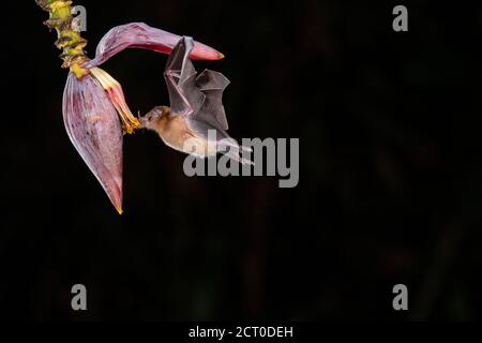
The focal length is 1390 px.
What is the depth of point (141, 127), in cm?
105.5
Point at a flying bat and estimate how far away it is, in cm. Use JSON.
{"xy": [193, 109], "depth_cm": 102.4}
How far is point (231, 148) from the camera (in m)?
1.018
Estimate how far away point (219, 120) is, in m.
1.049
